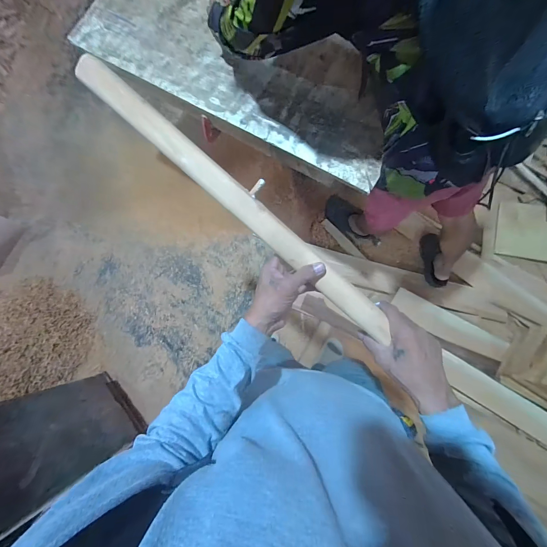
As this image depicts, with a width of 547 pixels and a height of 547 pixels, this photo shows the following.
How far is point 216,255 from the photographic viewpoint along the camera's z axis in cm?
143.2

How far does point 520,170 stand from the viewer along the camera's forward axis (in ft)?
4.218

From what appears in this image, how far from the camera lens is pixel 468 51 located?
1.186ft

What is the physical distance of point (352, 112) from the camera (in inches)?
26.56

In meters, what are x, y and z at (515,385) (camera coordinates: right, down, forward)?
(0.989, 0.457, 1.092)

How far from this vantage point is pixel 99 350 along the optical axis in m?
1.414

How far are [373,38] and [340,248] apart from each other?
0.959 m

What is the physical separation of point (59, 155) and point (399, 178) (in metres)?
1.783

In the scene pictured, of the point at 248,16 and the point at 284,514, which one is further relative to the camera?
the point at 248,16

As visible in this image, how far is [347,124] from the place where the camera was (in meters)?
0.676

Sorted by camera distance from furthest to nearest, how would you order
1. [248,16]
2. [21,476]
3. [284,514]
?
[21,476] → [248,16] → [284,514]

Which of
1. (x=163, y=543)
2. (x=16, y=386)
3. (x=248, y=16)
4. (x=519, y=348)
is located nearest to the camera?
(x=163, y=543)

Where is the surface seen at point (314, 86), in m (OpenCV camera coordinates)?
(0.108, -0.491, 0.699)

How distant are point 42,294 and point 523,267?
2.392 metres

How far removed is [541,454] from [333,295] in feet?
4.693

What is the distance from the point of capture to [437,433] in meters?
0.334

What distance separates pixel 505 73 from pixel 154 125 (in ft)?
1.624

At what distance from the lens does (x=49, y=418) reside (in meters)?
0.897

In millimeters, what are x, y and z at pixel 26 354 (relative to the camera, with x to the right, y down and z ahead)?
(-1217, 402, 1316)

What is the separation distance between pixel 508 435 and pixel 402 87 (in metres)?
1.466

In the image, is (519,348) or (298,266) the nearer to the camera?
(298,266)

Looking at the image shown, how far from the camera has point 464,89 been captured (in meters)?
0.392

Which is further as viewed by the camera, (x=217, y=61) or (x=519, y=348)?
(x=519, y=348)
